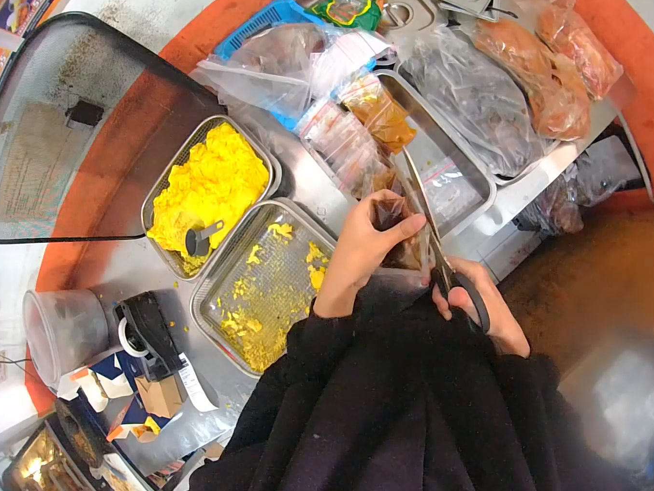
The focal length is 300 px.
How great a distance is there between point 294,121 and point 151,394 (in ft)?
2.256

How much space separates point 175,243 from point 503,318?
57.3 cm

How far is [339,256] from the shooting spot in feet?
0.945

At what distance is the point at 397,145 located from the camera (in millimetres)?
480

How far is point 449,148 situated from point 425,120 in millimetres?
65

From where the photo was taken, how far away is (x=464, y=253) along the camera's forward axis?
1204 mm

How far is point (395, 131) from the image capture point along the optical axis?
48.2 centimetres

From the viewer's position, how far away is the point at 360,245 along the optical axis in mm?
281

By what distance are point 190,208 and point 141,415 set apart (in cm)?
57.5

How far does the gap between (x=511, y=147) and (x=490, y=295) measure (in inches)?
11.17

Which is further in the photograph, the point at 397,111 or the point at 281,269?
the point at 281,269

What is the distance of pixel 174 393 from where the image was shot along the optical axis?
2.083ft

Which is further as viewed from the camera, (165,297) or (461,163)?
(165,297)

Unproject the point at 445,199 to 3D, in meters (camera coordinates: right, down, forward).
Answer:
(0.199, -0.079, 0.474)

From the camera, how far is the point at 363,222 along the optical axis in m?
0.287

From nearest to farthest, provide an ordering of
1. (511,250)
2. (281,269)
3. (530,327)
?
1. (281,269)
2. (530,327)
3. (511,250)

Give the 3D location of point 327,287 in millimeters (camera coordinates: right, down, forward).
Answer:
(1, 41, 291)

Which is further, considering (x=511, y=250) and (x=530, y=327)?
(x=511, y=250)

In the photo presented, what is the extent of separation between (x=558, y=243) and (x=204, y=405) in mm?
1432

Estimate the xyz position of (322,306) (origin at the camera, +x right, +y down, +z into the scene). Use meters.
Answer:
(-0.005, 0.060, 0.295)

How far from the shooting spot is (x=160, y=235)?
54.2 cm

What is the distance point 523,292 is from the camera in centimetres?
95.6

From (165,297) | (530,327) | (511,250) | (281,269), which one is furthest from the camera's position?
(511,250)
